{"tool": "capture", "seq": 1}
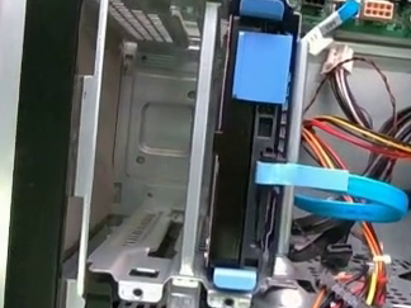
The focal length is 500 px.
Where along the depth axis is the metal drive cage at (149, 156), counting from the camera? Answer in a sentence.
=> Its depth is about 35.0 cm.
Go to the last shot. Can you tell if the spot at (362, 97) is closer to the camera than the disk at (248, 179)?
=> No.
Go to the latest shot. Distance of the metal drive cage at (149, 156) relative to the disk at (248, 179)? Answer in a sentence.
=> They're about 16.2 cm apart.
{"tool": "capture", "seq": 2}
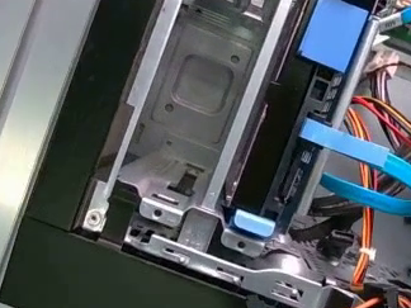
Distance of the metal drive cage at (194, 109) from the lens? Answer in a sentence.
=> It's roughly 35.4 cm from the lens.
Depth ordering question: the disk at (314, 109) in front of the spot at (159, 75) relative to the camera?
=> Yes.
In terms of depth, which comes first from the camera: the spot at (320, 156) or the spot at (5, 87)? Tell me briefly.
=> The spot at (320, 156).
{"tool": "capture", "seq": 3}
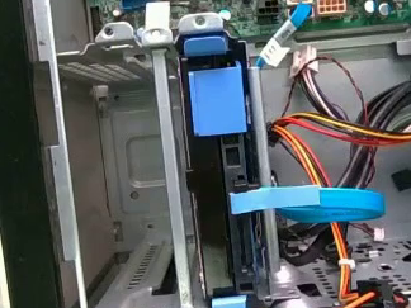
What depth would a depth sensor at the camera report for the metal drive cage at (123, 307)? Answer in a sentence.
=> Its depth is about 22.6 cm.
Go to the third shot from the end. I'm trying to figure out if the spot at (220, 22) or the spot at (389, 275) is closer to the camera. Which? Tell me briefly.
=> Should be the spot at (220, 22).
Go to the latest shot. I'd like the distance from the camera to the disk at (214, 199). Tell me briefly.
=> 20.6 cm or so.
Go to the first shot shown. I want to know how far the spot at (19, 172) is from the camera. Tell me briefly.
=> Looks like 18.0 cm.
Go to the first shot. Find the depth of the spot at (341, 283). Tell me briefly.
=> Approximately 18.2 cm.
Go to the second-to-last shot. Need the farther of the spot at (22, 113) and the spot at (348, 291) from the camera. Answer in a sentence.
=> That's the spot at (22, 113).
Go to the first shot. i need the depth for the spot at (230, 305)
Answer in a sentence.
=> It's about 19.7 cm away.
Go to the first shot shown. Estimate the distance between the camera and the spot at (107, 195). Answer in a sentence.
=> I'd estimate 32.5 cm.
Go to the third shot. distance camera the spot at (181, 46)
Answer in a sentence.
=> The spot at (181, 46) sits about 20.2 cm away.
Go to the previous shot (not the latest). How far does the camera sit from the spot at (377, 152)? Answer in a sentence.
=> I'd say 18.8 cm.
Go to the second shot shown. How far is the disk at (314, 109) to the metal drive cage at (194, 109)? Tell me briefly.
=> Around 16.2 cm.
